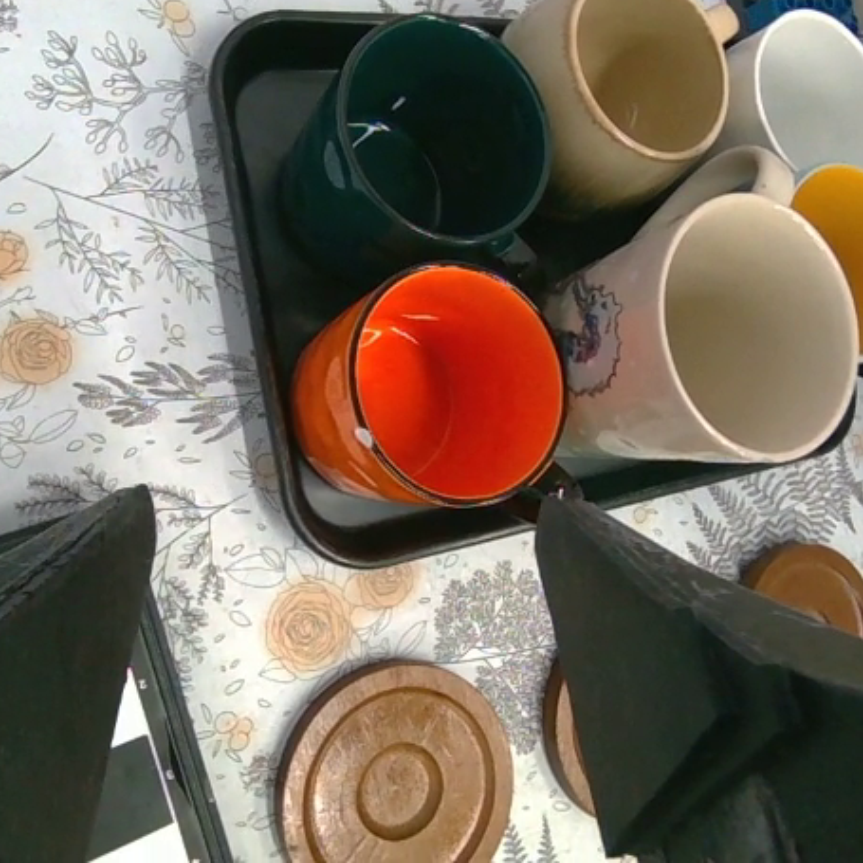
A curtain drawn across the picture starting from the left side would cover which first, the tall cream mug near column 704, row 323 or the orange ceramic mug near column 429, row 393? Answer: The orange ceramic mug.
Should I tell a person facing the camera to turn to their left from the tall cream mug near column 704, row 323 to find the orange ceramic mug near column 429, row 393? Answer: No.
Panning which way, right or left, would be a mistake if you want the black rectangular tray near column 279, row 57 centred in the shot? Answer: Right.
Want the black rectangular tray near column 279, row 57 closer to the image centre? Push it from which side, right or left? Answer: Left.
